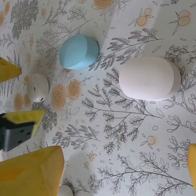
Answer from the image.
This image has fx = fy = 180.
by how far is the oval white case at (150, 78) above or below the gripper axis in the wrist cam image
up 0.4 in
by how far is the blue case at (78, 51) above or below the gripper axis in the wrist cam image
up 0.6 in
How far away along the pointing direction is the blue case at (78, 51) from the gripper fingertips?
6.0 in
